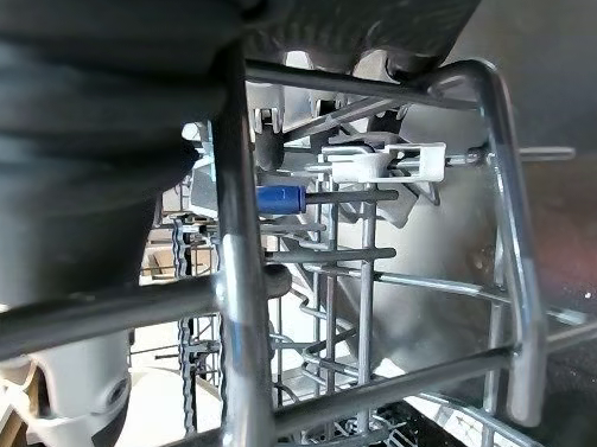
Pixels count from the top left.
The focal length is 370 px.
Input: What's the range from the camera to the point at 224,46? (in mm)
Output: 64 mm.
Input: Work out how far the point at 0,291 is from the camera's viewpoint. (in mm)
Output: 63 mm.
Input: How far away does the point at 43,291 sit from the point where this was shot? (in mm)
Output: 65 mm.
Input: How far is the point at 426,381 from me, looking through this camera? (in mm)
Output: 82 mm.
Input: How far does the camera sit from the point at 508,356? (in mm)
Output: 93 mm.
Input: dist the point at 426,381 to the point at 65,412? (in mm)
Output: 86 mm.
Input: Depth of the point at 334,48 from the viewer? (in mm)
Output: 84 mm.
